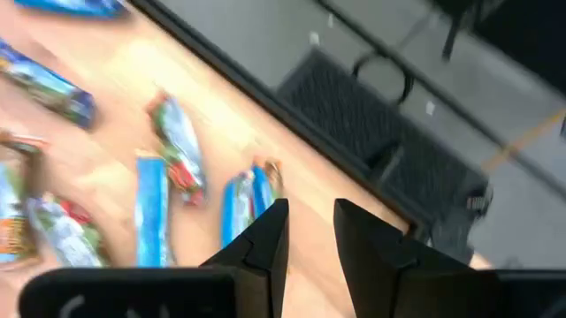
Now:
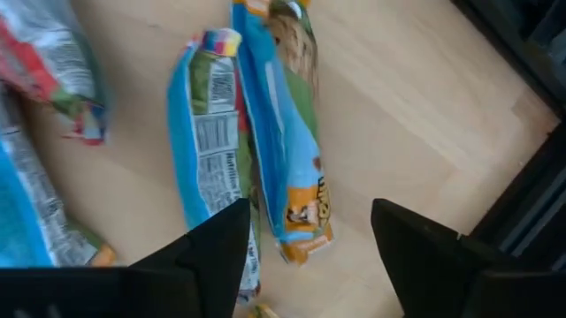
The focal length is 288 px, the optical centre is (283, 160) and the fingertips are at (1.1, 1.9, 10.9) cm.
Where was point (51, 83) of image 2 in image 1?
[191, 181]
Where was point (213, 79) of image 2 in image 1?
[243, 186]
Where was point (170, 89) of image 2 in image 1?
[226, 189]
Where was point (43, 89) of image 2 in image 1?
[187, 183]
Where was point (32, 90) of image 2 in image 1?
[183, 183]
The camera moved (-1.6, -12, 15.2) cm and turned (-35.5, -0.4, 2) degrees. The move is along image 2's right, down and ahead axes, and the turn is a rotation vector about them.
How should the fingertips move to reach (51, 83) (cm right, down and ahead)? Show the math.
Match in image 1: (191, 181)
Lens distortion: small
Corrected for the turn = (191, 181) rotated by (35.5, 0.4, -2) degrees = (176, -11)
Parallax in x = 176 - 51 = 125 px
Pixels from centre = 176 - 283 = -107 px
Depth = (focal length * move right - pixels from centre * move ahead) / parallax = (288 * (-1.6) - (-107) * 15.2) / 125 = (-460.8 - (-1626.4)) / 125 = 1165.6 / 125 = 9.3 cm
Right of the camera ~ -7.7 cm
Down from the camera ~ -2.5 cm
From the fingertips = (right, down, depth) - fingertips = (-7.7, -2.5, 9.3) - (1.1, 1.9, 10.9) = (-8.8, -4.4, -1.6) cm
Between the fingers? no
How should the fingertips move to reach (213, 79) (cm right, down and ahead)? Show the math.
Match in image 1: (243, 186)
Lens distortion: small
Corrected for the turn = (243, 186) rotated by (35.5, 0.4, -2) degrees = (237, -7)
Parallax in y = -7 - 79 = -86 px
Pixels from centre = -7 - 160 = -167 px
Depth = (focal length * move down - pixels from centre * move ahead) / parallax = (288 * (-12) - (-167) * 15.2) / (-86) = (-3456 - (-2538.4)) / (-86) = -917.6 / (-86) = 10.7 cm
Right of the camera = (x - centre x) * depth / focal length = (213 - 283) * 10.7 / 288 = -2.6 cm
Down from the camera = (y - centre y) * depth / focal length = (79 - 160) * 10.7 / 288 = -3.0 cm
From the fingertips = (right, down, depth) - fingertips = (-2.6, -3.0, 10.7) - (1.1, 1.9, 10.9) = (-3.7, -4.9, -0.2) cm
Between the fingers? no
